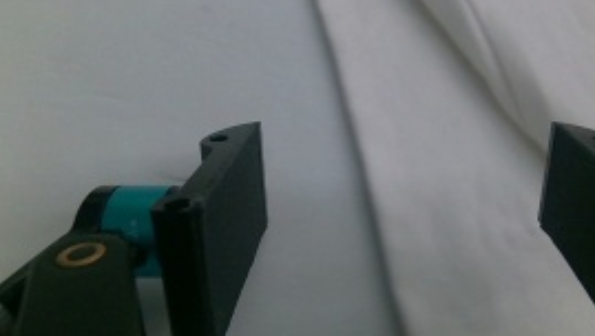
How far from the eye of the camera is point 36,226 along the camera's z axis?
0.098 metres

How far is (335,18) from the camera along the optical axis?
5.79 inches

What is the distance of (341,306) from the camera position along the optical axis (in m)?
0.102

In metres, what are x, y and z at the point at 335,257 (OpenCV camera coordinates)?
(0.009, 0.020, 0.107)

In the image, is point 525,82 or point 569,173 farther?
point 525,82

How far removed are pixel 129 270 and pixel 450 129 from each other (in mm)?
98

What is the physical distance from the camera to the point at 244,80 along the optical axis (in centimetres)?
12.7

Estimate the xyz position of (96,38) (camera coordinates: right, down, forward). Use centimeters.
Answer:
(-4.8, -3.2, 12.3)

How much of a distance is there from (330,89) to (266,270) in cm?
5.4

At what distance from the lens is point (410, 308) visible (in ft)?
0.343

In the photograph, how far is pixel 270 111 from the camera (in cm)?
12.4

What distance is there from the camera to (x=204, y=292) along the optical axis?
7.1 centimetres

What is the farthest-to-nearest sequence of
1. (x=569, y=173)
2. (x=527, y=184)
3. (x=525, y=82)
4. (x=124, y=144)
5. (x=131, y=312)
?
(x=525, y=82), (x=527, y=184), (x=124, y=144), (x=569, y=173), (x=131, y=312)

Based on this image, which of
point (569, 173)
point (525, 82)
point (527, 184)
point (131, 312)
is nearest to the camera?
point (131, 312)

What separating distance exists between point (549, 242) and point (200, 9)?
11.4cm

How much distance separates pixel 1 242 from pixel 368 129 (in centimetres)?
8.3

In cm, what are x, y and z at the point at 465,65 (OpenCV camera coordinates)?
(5.5, -3.4, 15.1)

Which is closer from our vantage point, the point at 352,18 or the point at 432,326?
the point at 432,326

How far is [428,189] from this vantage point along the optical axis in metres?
0.122

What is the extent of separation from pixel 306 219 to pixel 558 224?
0.054 meters

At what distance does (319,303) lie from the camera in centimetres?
10.1

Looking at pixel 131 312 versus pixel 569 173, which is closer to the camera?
pixel 131 312

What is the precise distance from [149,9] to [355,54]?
0.057 metres
